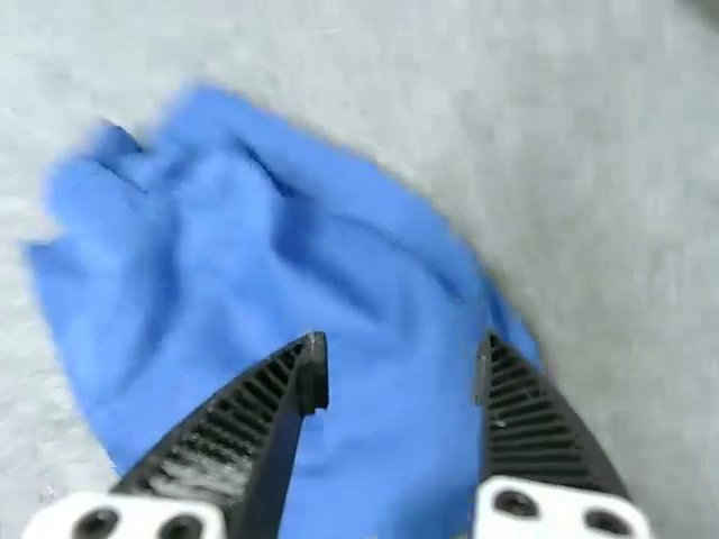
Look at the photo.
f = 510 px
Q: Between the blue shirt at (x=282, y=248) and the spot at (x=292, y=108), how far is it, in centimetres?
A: 8.7 centimetres
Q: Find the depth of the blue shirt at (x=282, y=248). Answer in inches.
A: 10.1 inches
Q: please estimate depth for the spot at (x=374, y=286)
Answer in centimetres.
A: 24.7 centimetres
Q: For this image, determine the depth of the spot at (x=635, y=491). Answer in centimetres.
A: 22.0 centimetres
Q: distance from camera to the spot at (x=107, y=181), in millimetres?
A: 277 millimetres
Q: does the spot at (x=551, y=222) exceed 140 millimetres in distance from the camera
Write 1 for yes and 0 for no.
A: 1
